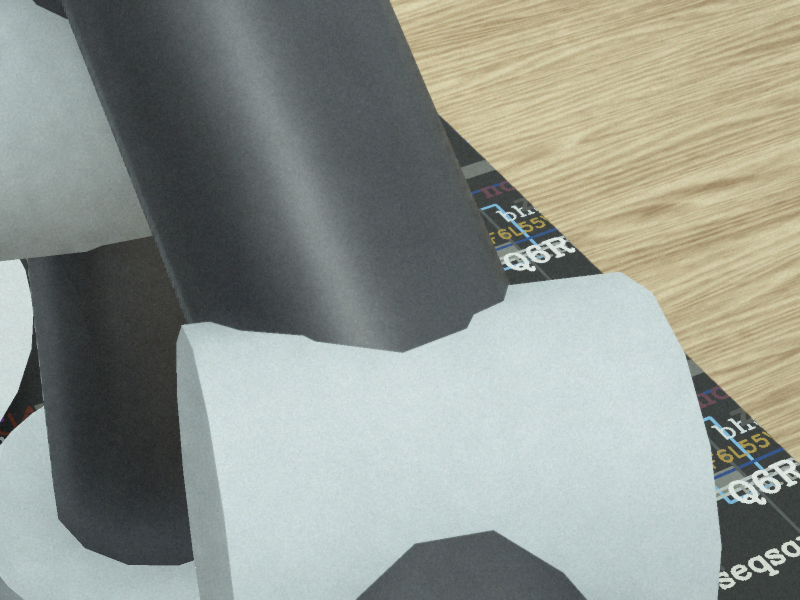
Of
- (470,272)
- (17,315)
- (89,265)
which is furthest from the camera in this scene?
(17,315)

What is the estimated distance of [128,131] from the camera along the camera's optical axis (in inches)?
16.30

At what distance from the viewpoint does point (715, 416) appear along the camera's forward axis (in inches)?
27.64

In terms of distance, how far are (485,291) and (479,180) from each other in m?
0.414

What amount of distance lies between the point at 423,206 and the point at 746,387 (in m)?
1.674

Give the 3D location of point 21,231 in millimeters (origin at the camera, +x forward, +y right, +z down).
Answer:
(481, -99, -18)

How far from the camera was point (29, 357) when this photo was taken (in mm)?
712

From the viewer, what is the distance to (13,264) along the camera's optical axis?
28.28 inches

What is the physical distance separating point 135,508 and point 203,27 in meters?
0.215

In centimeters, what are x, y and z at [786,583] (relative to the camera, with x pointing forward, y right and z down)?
(63.9, 13.4, 9.8)

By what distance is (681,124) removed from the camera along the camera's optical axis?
2.411m

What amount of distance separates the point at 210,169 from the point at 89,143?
0.261 feet

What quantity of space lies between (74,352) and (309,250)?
0.166 metres

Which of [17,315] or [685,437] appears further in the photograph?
[17,315]

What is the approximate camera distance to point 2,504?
23.82 inches

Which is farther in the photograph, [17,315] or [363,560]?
[17,315]

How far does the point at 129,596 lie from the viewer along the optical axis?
57.7cm

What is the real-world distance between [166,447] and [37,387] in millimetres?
161

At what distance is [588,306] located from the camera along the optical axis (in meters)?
0.399

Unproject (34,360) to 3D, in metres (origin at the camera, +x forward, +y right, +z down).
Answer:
(0.711, -0.141, 0.023)

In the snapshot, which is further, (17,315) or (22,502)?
(17,315)

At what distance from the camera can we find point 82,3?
1.372 feet

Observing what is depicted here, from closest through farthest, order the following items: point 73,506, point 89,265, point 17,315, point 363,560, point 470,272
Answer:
point 363,560 → point 470,272 → point 89,265 → point 73,506 → point 17,315
